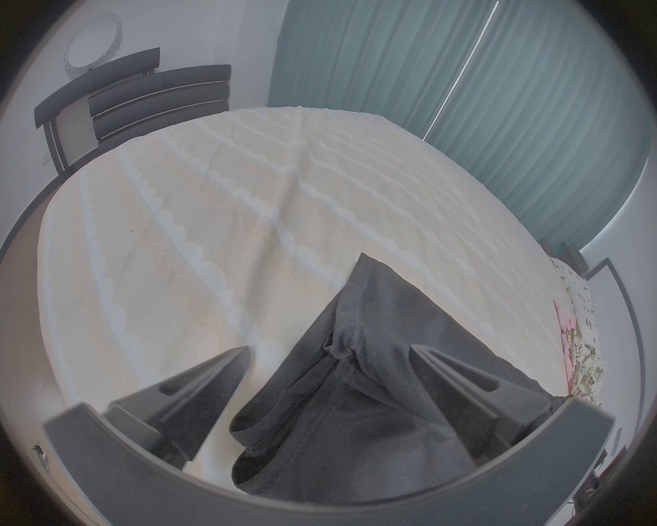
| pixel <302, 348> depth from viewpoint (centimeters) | 10.5 |
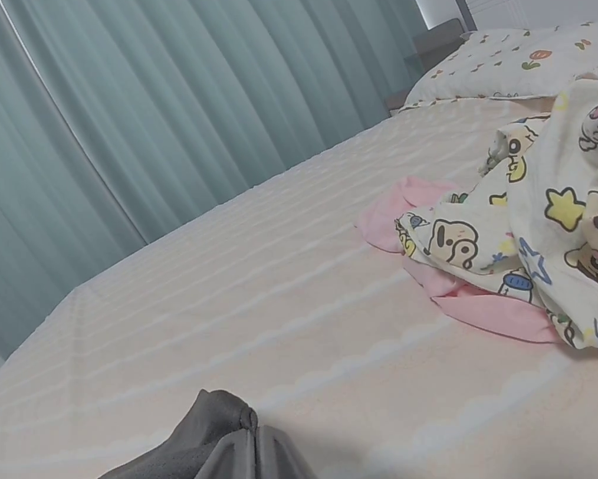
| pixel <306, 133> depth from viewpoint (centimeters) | 143.5 |
